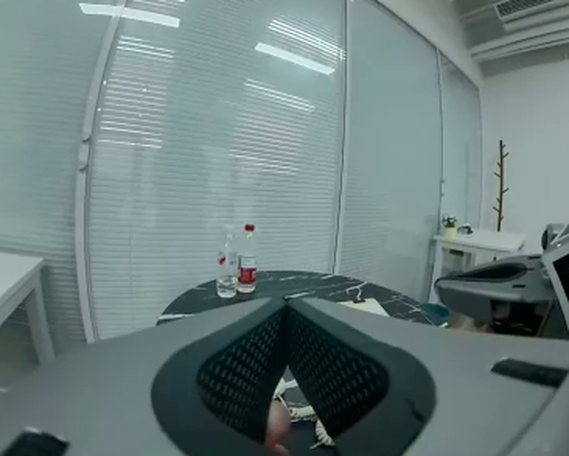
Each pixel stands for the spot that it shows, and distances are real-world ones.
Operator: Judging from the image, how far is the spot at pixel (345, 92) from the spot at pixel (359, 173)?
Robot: 17.1 inches.
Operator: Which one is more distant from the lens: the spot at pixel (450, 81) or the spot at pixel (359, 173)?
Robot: The spot at pixel (450, 81).
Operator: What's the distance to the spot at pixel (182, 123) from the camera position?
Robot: 29.8 inches.
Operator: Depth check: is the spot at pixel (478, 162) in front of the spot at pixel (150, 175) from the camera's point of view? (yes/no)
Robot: No.
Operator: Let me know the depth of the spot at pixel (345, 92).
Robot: 40.7 inches.
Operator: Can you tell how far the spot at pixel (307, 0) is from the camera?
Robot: 32.7 inches.
